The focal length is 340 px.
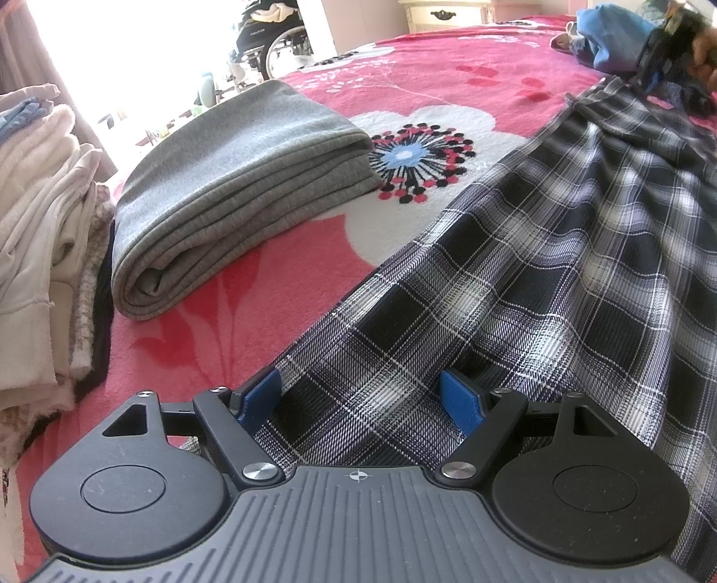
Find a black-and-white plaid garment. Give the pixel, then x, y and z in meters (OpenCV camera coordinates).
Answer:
[537, 268], at (0.097, -0.014, 0.166)

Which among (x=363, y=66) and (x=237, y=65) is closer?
(x=363, y=66)

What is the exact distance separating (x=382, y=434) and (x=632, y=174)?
269 millimetres

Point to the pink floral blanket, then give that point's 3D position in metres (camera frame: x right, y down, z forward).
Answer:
[448, 58], at (0.157, -0.421, 0.478)

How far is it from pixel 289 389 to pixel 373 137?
26.4 centimetres

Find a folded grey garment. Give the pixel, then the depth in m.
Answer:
(233, 189), 0.220 m

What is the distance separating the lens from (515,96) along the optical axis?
0.33 meters

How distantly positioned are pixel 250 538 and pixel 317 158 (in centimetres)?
24.3

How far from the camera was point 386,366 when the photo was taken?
148 millimetres

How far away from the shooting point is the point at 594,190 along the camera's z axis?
184mm

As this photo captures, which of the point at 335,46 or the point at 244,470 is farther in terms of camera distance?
the point at 335,46

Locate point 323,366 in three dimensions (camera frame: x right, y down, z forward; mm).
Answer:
(-17, 34, 155)

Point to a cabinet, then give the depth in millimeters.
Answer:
(443, 14), 1052 millimeters

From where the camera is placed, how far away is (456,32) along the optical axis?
606 millimetres

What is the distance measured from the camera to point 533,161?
0.22m

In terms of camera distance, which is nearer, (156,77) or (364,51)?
(364,51)

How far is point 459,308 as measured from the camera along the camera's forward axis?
15.9cm

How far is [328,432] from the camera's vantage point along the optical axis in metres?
0.14

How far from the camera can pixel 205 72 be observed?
5.424 feet

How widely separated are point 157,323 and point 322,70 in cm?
54.5

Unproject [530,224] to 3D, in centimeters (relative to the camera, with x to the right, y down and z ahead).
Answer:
(10.5, -4.3, 18.6)
